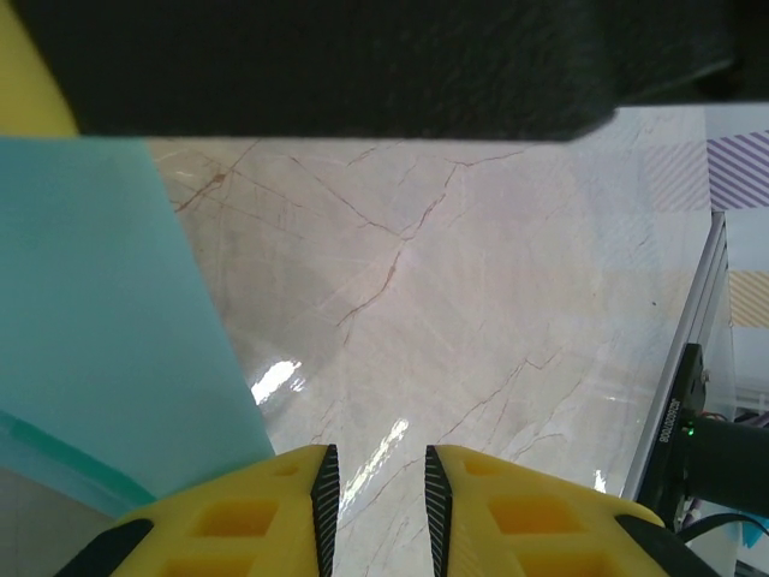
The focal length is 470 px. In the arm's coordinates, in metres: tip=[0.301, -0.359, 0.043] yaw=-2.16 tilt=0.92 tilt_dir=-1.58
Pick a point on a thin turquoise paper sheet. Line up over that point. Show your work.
Thin turquoise paper sheet: at (129, 408)
Where the gripper would land: (303, 442)
Error right in the image ~ -0.039 m
Error up in the image ~ 0.016 m
Image right, in the arm's axes = (cos(yaw), sin(yaw)) = (cos(-2.16), sin(-2.16)) = (-0.556, -0.831)
Image up, in the arm's axes = (-sin(yaw), cos(yaw)) = (0.831, -0.556)
Move = error right * image right + error up * image up = -0.039 * (-0.556, -0.831) + 0.016 * (0.831, -0.556) = (0.035, 0.024) m
New position = tip + move = (0.301, -0.359) + (0.035, 0.024) = (0.336, -0.335) m
Distance to move = sqrt(0.035**2 + 0.024**2) = 0.042 m
Lined up to begin with (within 0.02 m)? 0.042 >= 0.02, so no
